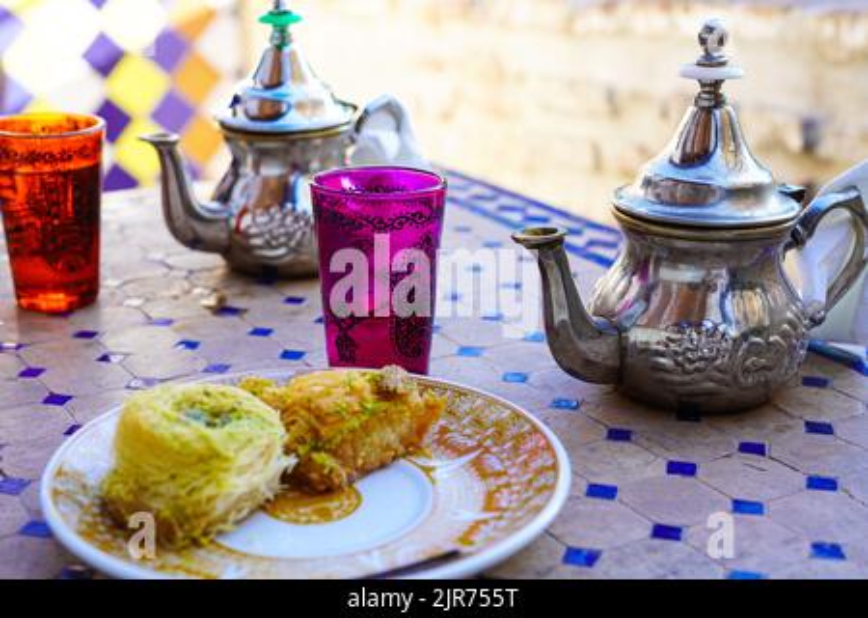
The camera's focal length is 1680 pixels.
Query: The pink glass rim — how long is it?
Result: 2.3 inches.
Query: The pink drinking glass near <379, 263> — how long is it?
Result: 3.4 inches.
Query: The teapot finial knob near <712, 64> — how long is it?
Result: 1.4 inches.
